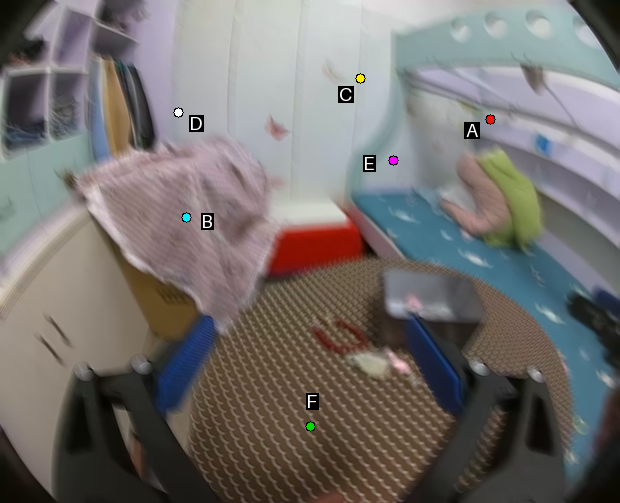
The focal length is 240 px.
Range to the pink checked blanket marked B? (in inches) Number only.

26.9

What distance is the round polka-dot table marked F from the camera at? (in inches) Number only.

7.6

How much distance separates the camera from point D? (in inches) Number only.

42.0

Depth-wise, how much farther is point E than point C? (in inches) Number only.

13.4

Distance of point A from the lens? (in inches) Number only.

51.9

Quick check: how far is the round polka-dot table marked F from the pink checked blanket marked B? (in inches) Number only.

27.1

